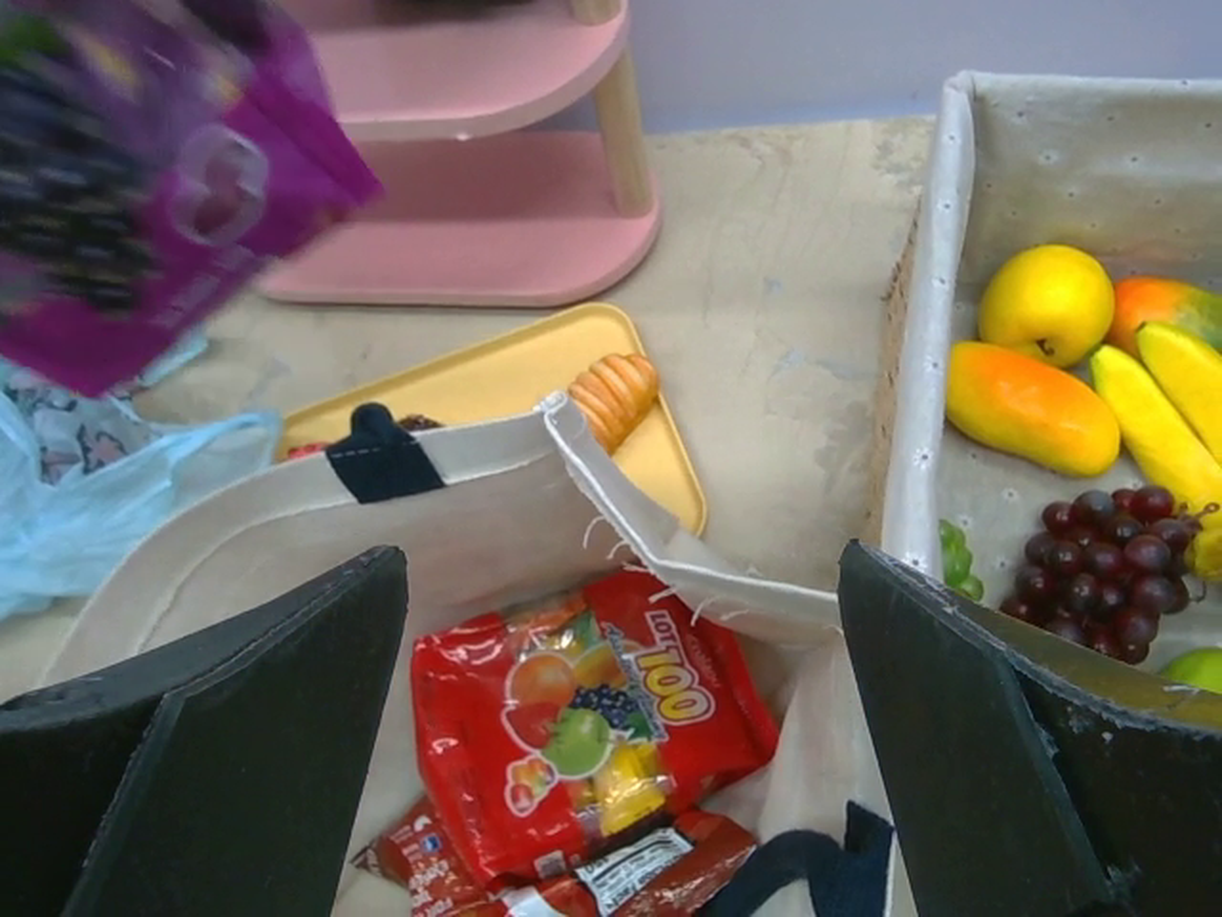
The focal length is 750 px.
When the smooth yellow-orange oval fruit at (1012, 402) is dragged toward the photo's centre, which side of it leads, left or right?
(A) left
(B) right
A
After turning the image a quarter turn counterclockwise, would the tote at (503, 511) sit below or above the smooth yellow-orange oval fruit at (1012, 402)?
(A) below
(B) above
A
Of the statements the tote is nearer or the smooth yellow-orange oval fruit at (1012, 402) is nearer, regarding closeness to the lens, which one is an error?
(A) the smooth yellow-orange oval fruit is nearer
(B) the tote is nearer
A
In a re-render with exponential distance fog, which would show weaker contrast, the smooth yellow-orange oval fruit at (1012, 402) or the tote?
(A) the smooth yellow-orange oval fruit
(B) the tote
A
